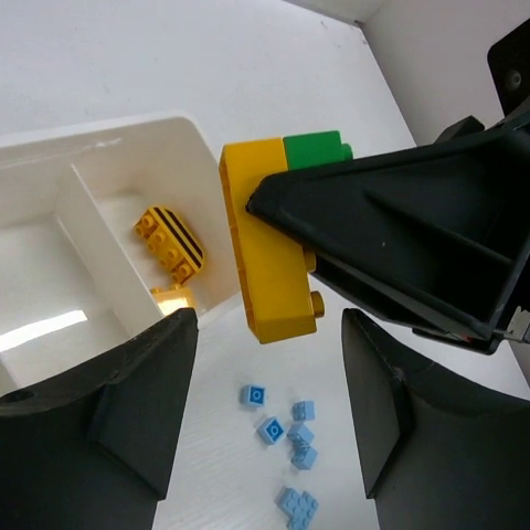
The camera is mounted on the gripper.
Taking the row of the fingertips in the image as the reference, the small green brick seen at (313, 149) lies above it.
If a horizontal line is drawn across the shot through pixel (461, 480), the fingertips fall above it.
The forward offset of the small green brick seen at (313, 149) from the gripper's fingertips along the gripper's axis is 3.3 cm.
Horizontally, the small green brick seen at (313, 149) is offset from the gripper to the right.
